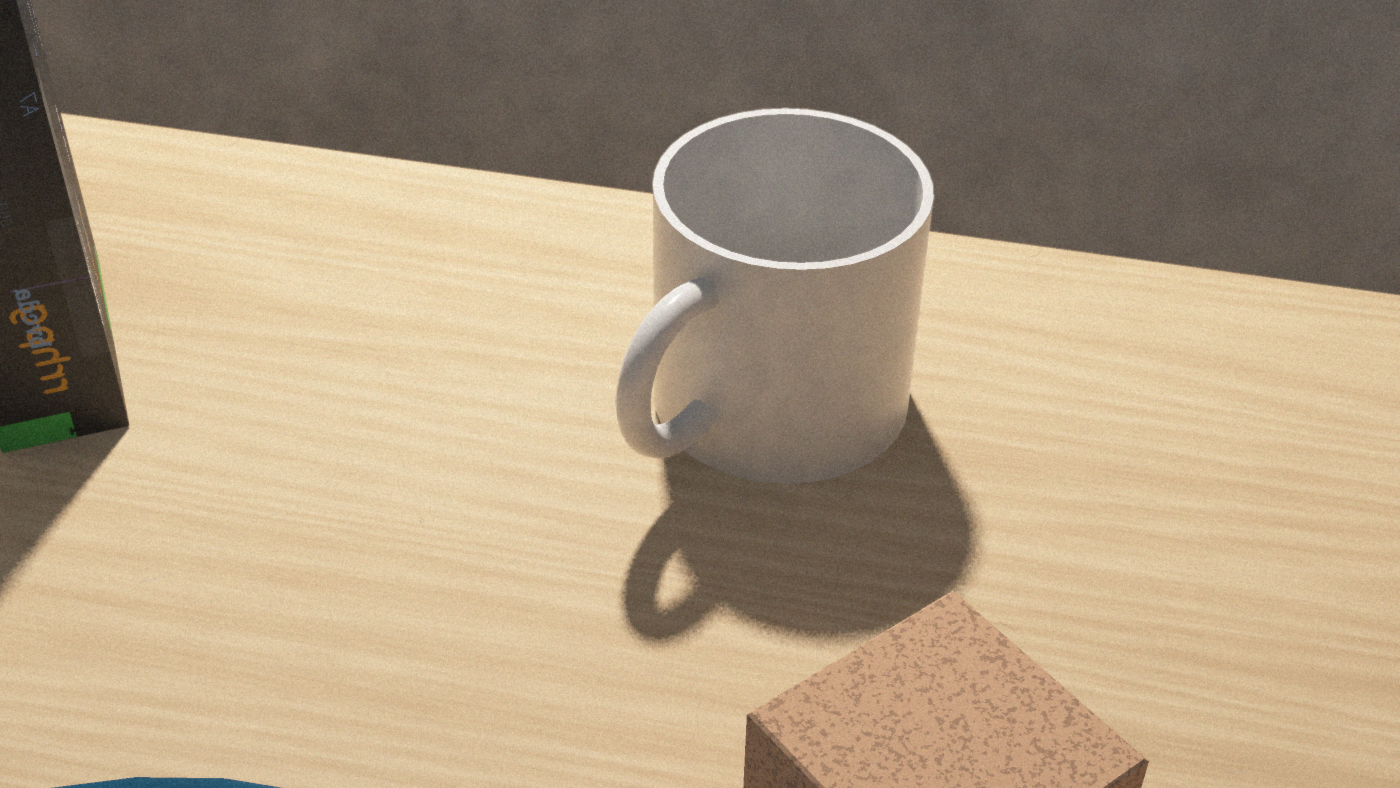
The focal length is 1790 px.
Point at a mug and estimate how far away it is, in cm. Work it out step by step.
Pixel: (773, 328)
Endpoints: (747, 478), (813, 110)
Size in pixels = sqrt((813 - 747)^2 + (478 - 110)^2) = 374 px
Real size: about 11.6 cm
Distance from the camera = focal length * real size / size in pixels = 1790 * 11.6 / 374 = 55.5 cm
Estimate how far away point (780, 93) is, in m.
0.95
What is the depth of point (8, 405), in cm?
54.4
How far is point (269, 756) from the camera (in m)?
0.47
